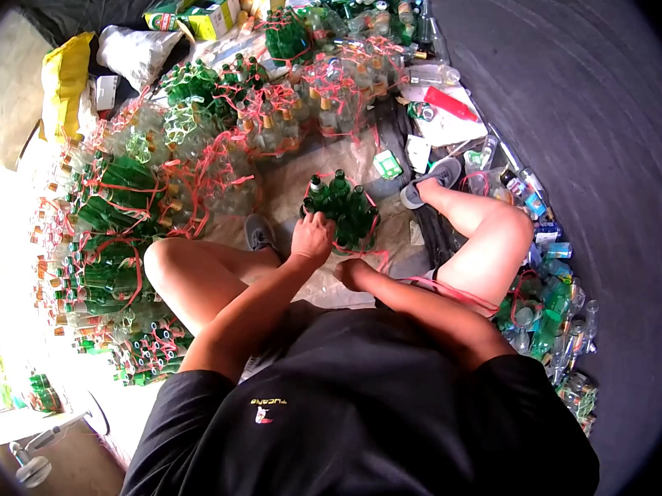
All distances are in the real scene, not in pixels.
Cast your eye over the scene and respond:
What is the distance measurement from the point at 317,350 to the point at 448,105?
41.11 inches

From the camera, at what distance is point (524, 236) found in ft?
1.332

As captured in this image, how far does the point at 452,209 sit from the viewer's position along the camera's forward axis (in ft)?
2.029

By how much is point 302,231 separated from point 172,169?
1.949ft

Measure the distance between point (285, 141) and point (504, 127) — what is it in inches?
36.45

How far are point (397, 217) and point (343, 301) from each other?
35.8 cm

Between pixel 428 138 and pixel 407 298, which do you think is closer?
pixel 407 298

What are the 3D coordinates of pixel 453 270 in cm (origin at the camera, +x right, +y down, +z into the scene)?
(24.9, 4.8, 47.6)

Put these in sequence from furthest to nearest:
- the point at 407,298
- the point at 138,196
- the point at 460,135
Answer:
the point at 460,135 > the point at 138,196 > the point at 407,298

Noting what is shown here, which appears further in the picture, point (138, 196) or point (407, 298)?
point (138, 196)

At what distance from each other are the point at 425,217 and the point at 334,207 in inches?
14.43

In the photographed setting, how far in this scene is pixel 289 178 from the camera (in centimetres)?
92.5

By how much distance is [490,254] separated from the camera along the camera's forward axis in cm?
43.3

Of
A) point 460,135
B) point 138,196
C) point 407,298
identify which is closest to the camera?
point 407,298

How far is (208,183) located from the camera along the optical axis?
69.8 centimetres

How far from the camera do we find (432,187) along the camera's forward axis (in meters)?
0.754

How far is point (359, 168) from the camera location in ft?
3.039

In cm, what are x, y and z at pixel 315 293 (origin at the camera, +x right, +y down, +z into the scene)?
(-5.4, 15.9, 88.9)

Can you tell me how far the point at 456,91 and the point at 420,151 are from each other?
0.379 meters

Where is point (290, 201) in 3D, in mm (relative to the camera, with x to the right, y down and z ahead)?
(-145, -170, 908)

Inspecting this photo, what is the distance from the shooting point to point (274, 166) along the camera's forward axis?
3.062 feet

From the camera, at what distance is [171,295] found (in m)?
0.385

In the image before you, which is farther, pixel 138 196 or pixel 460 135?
pixel 460 135
